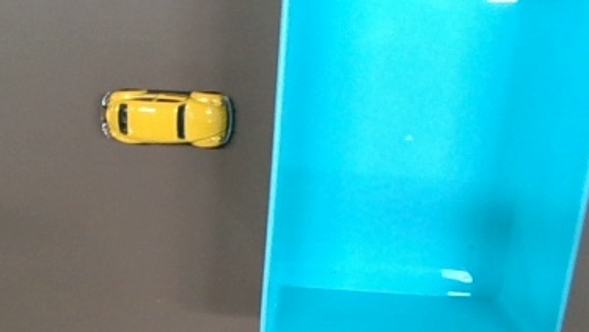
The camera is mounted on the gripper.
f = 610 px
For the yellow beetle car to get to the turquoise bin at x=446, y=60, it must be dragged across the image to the right.
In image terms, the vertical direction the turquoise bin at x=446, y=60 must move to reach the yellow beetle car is down.
